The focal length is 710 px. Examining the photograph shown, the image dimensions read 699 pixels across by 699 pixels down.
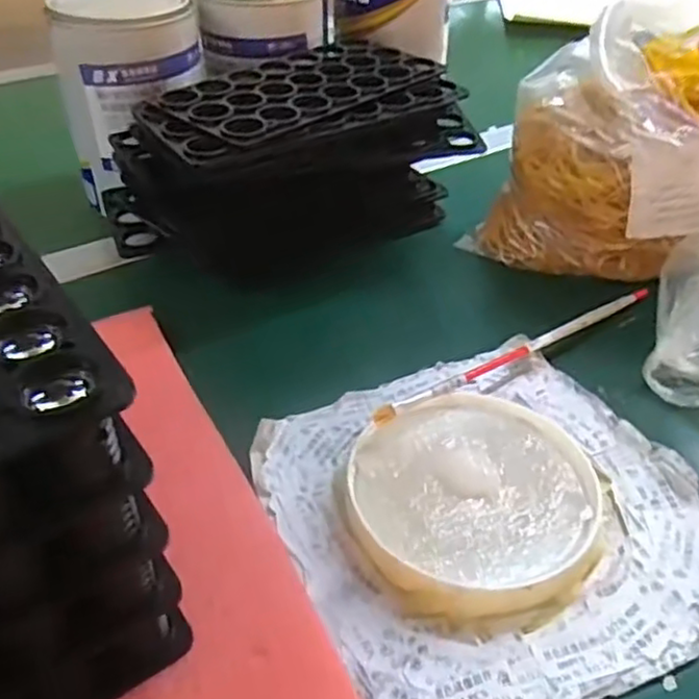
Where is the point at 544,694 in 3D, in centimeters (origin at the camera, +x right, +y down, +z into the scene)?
(7.7, 13.6, 28.0)

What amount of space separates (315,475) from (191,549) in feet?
0.258

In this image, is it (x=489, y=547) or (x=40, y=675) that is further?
(x=489, y=547)

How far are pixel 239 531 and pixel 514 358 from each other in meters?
0.200

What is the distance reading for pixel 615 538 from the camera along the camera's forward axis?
1.112 feet

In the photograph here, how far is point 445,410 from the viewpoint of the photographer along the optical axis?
37.8cm

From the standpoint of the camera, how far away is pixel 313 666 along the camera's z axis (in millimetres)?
278

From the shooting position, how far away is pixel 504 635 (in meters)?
0.297

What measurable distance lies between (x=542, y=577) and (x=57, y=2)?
0.485 metres

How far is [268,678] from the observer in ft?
0.897

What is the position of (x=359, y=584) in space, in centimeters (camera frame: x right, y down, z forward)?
(0.5, 10.5, 31.6)

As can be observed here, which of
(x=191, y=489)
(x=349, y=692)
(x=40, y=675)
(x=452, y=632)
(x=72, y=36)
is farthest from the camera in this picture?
(x=72, y=36)

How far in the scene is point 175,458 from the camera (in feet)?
1.120

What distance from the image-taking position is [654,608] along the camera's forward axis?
1.012ft

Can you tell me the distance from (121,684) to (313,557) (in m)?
0.097

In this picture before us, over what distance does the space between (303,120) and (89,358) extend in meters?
0.274

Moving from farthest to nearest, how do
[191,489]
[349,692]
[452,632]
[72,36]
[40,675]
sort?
[72,36], [191,489], [452,632], [349,692], [40,675]

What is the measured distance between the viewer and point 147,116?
0.444 meters

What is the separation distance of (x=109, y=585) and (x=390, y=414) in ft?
0.536

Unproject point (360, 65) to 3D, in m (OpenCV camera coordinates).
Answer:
(0.008, -0.203, 0.503)

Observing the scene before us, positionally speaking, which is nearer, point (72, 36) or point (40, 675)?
point (40, 675)

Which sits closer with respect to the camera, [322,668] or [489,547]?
[322,668]

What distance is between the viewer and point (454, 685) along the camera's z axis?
0.280 metres
